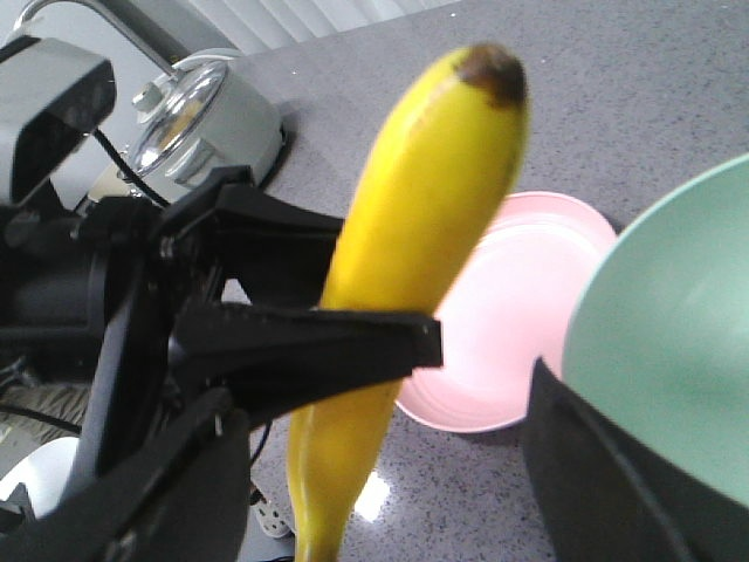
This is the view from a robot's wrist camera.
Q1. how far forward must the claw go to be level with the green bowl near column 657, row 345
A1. 6.5 inches.

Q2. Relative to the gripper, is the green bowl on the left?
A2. No.

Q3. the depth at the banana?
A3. 5.3 inches.

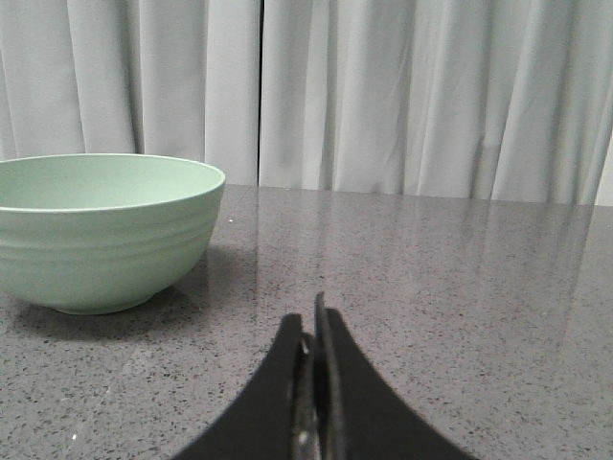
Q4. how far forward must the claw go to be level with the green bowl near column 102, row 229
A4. 6.4 inches.

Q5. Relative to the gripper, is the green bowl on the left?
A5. Yes.

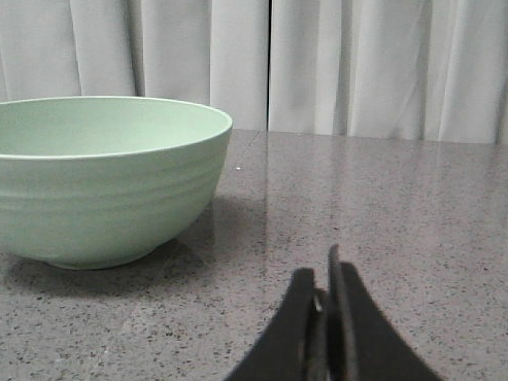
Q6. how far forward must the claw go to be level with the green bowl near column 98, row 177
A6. 6.4 inches.

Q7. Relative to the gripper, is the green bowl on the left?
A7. Yes.

